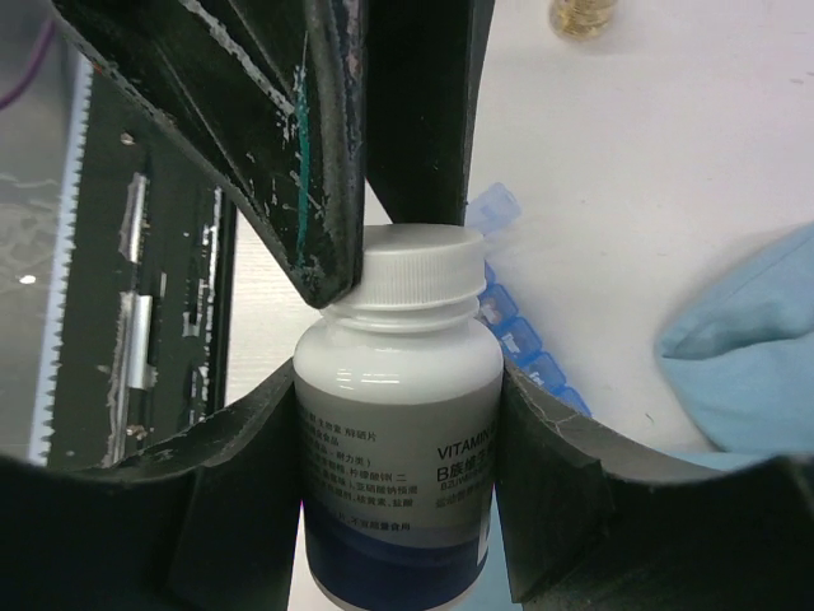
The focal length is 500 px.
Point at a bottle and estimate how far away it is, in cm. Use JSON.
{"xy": [400, 369], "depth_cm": 9.8}
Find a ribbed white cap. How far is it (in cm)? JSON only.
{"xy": [420, 266], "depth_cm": 9.7}
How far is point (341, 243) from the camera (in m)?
0.090
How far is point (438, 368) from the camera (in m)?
0.100
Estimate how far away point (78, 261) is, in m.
0.378
